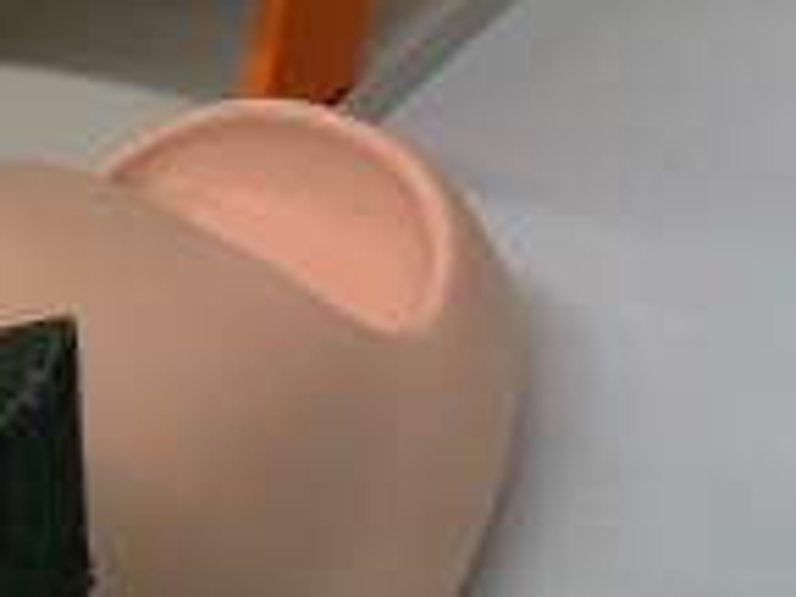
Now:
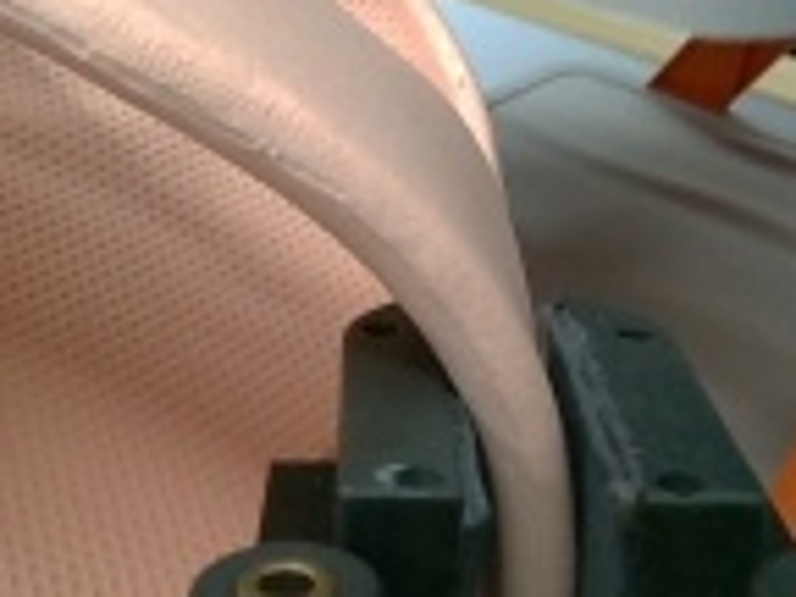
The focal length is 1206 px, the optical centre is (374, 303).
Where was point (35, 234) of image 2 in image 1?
out of view
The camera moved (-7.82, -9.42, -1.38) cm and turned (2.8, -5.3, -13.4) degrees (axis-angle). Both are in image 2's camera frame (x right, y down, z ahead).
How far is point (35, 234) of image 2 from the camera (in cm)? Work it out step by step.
Same point in image 1: out of view, so can't triangulate
Estimated depth ≈ 16.4 cm
